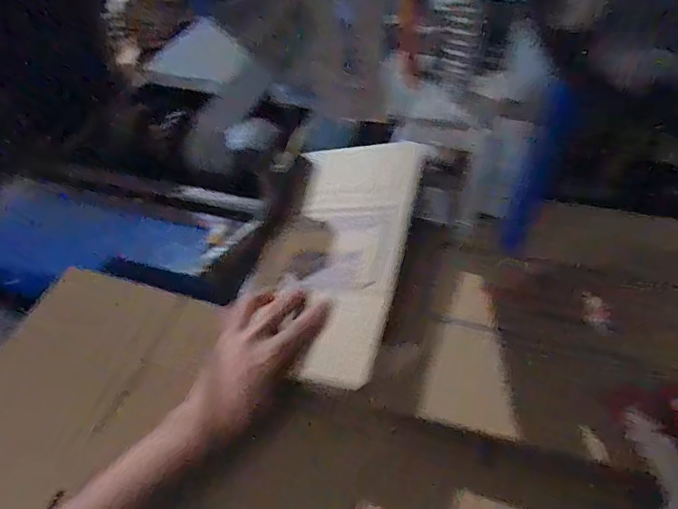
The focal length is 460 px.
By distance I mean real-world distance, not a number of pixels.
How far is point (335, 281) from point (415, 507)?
199mm

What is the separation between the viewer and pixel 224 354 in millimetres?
371

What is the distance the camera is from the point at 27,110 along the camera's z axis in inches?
22.66

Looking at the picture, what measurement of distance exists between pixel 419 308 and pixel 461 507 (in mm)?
165

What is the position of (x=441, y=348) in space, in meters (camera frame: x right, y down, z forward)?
(0.091, 0.084, 0.407)

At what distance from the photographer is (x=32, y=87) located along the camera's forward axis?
1.899ft

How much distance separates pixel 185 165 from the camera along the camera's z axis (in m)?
0.731

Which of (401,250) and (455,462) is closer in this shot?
(455,462)

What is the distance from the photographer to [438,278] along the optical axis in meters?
0.438

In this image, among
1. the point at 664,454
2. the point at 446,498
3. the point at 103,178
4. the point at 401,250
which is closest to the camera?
the point at 664,454

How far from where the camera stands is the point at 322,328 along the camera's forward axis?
1.310 ft

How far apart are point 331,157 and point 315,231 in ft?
0.325

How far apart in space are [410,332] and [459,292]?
0.208 ft

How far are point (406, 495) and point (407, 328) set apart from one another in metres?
0.135

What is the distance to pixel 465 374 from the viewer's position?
393 mm

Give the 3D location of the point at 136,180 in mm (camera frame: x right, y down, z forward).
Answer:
(-297, -108, 677)

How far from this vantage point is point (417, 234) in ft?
1.458

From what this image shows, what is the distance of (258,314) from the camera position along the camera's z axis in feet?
1.293

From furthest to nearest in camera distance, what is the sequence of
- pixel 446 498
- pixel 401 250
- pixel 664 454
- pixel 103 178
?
pixel 103 178
pixel 401 250
pixel 446 498
pixel 664 454

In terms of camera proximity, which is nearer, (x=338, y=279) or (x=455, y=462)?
(x=455, y=462)

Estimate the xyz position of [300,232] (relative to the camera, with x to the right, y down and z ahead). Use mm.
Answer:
(-40, -23, 483)

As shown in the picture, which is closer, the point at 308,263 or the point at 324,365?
the point at 324,365

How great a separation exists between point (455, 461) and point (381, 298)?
0.145 meters
